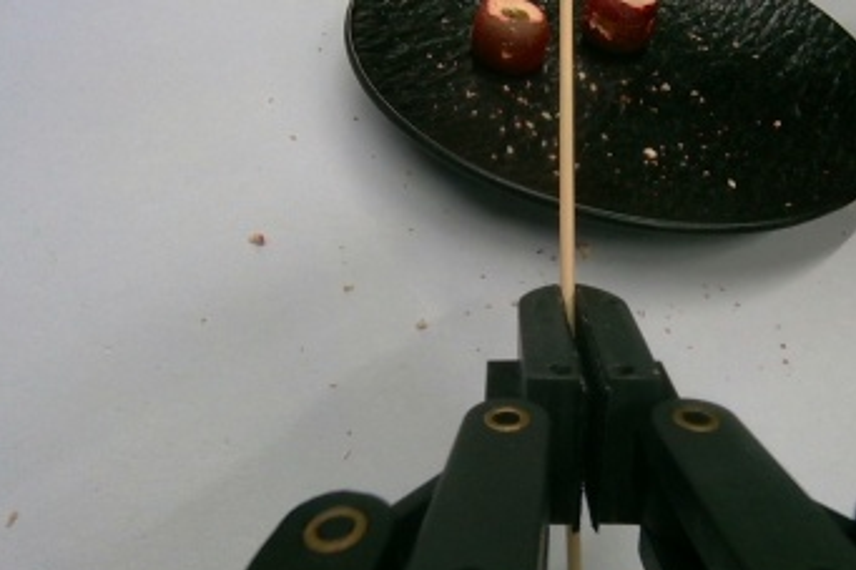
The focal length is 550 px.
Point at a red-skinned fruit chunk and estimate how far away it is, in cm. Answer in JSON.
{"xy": [510, 28], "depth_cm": 19.7}
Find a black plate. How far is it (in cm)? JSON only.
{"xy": [736, 124], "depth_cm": 20.5}
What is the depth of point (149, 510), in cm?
11.4
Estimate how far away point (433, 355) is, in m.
0.143
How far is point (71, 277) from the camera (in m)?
0.145
